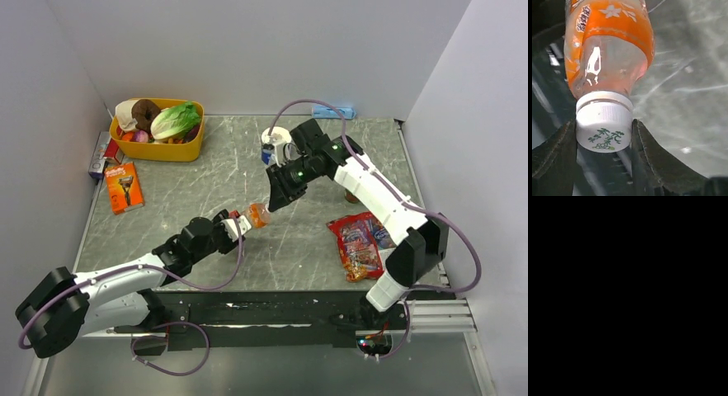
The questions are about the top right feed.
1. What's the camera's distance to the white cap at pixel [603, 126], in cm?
13.4
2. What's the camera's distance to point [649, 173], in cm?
7.5
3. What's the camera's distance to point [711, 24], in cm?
31.5
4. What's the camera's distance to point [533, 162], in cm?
8.8
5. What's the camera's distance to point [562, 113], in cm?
45.1
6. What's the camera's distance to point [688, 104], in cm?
35.4
